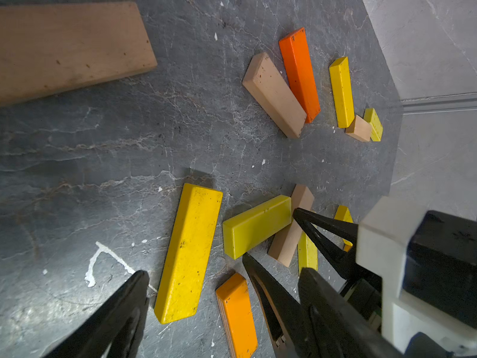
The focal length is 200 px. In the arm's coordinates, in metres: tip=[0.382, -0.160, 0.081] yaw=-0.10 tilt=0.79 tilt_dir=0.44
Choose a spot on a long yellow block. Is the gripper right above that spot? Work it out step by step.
Long yellow block: at (188, 254)
Where the gripper would land: (172, 245)
Offset right in the picture ~ 0.011 m
Offset up in the picture ~ -0.008 m
Picture right, in the arm's axes = (cos(yaw), sin(yaw)) = (cos(-0.10), sin(-0.10)) = (0.995, -0.100)
Picture up, in the arm's axes = (-sin(yaw), cos(yaw)) = (0.100, 0.995)
Move = offset right * picture right + offset up * picture up = 0.011 * (0.995, -0.100) + (-0.008) * (0.100, 0.995) = (0.010, -0.009) m
Goal = tip + move = (0.382, -0.160) + (0.010, -0.009) = (0.392, -0.169) m
Distance to move = sqrt(0.010**2 + (-0.009)**2) = 0.013 m
Lined up (within 0.02 m)? 0.013 < 0.02, so yes
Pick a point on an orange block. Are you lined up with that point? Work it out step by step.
Orange block: at (236, 316)
Where the gripper would land: (172, 245)
Offset right in the picture ~ 0.062 m
Offset up in the picture ~ -0.083 m
Picture right, in the arm's axes = (cos(yaw), sin(yaw)) = (cos(-0.10), sin(-0.10)) = (0.995, -0.100)
Picture up, in the arm's axes = (-sin(yaw), cos(yaw)) = (0.100, 0.995)
Move = offset right * picture right + offset up * picture up = 0.062 * (0.995, -0.100) + (-0.083) * (0.100, 0.995) = (0.053, -0.089) m
Goal = tip + move = (0.382, -0.160) + (0.053, -0.089) = (0.435, -0.249) m
Distance to move = sqrt(0.053**2 + (-0.089)**2) = 0.104 m
Lined up (within 0.02 m)? 0.104 >= 0.02, so no
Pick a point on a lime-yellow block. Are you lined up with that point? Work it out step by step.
Lime-yellow block: at (257, 226)
Where the gripper would land: (172, 245)
Offset right in the picture ~ 0.081 m
Offset up in the picture ~ -0.005 m, after correcting for the viewing angle (in raw pixels, the point is above the landing spot)
Picture right, in the arm's axes = (cos(yaw), sin(yaw)) = (cos(-0.10), sin(-0.10)) = (0.995, -0.100)
Picture up, in the arm's axes = (-sin(yaw), cos(yaw)) = (0.100, 0.995)
Move = offset right * picture right + offset up * picture up = 0.081 * (0.995, -0.100) + (-0.005) * (0.100, 0.995) = (0.080, -0.013) m
Goal = tip + move = (0.382, -0.160) + (0.080, -0.013) = (0.462, -0.173) m
Distance to move = sqrt(0.080**2 + (-0.013)**2) = 0.081 m
Lined up (within 0.02 m)? 0.081 >= 0.02, so no
